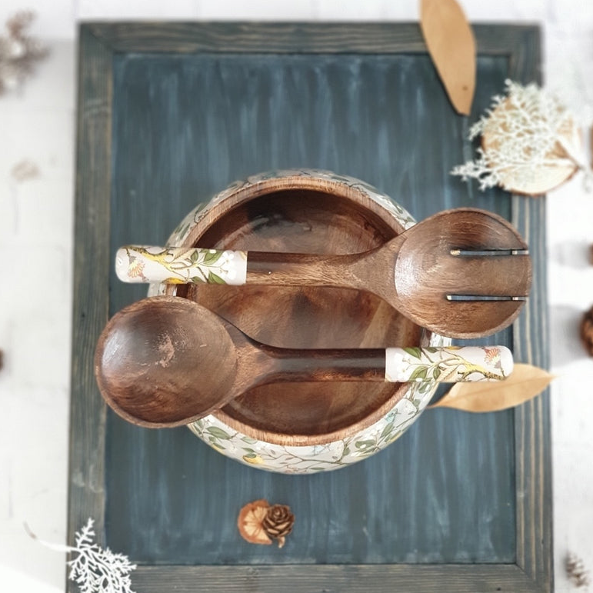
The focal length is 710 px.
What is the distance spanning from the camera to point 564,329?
806 millimetres

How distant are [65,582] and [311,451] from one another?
12.8 inches

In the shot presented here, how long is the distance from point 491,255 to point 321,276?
0.14 meters

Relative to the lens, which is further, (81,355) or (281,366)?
(81,355)

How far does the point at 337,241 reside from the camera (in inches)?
25.4

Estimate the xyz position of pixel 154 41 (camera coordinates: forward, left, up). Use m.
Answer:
(0.73, 0.15, 0.26)

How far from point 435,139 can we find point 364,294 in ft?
0.67

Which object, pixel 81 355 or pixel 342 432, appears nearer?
pixel 342 432

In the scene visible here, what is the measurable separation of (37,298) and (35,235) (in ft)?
0.23

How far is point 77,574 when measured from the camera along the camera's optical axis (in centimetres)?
69

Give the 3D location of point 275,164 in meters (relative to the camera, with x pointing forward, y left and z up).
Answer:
(0.73, 0.02, 0.14)

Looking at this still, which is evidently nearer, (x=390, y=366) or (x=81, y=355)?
(x=390, y=366)

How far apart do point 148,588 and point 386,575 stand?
9.1 inches

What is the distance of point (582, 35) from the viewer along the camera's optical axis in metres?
0.83

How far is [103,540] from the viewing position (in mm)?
693

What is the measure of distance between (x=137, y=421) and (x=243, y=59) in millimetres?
401

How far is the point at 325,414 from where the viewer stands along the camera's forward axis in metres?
0.63

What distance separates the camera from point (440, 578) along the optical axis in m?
0.69

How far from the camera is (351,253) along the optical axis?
636 millimetres

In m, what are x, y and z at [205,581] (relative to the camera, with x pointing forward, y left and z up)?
(0.69, 0.09, -0.28)

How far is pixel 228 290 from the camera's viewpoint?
2.09 ft
